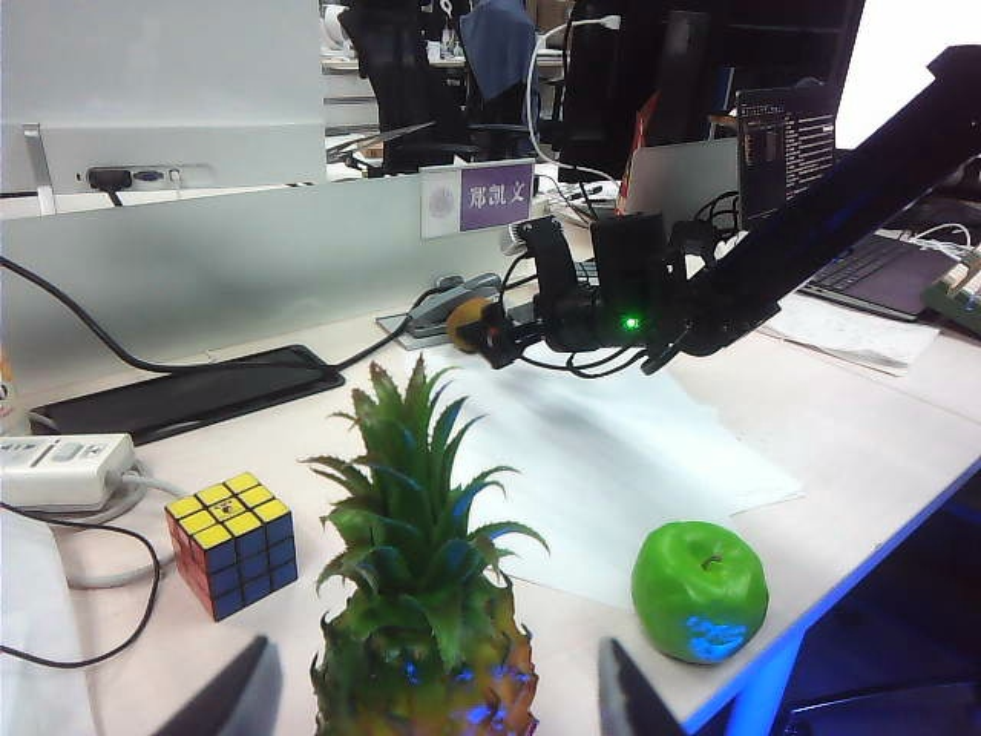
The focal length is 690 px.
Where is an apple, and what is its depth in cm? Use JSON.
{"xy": [699, 583], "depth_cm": 40.3}
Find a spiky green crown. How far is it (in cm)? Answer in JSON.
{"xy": [414, 560], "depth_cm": 27.2}
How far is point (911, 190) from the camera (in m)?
0.422
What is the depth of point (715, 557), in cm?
41.9
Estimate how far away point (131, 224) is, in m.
0.666
